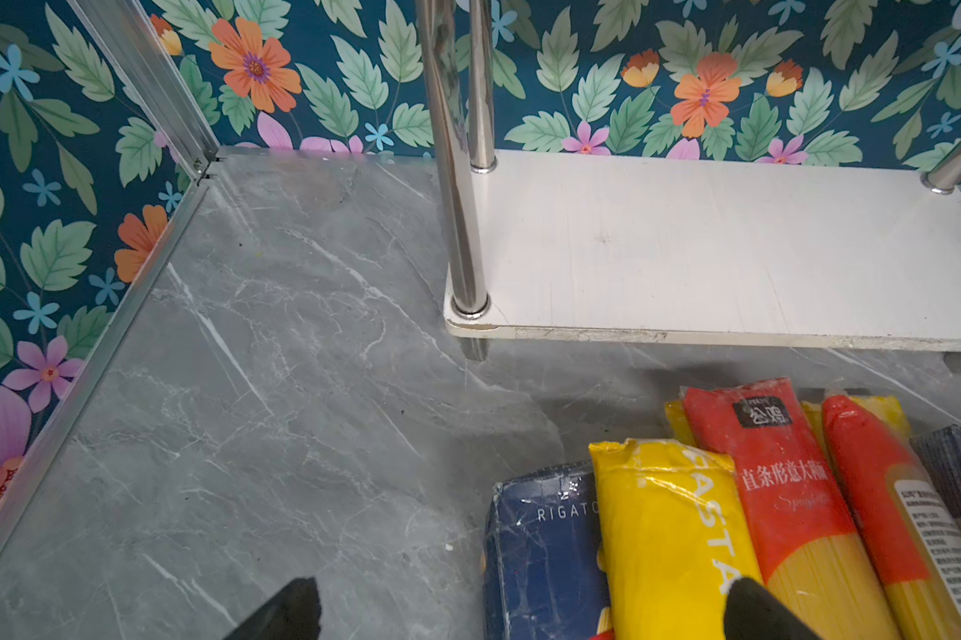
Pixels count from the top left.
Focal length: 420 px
### Is the yellow Pastatime bag at [679, 553] right or left of the gripper's fingertips from this viewpoint?
A. left
B. right
B

### Say the robot moves its gripper 4 cm forward in the direction it's pointing. Would the fingertips end up short of where they'd be level with the yellow Pastatime bag at [679, 553]?
A. Yes
B. No
A

### In the image, which vertical direction moves the gripper away from the dark blue pasta box at [551, 635]?
A. down
B. up
B

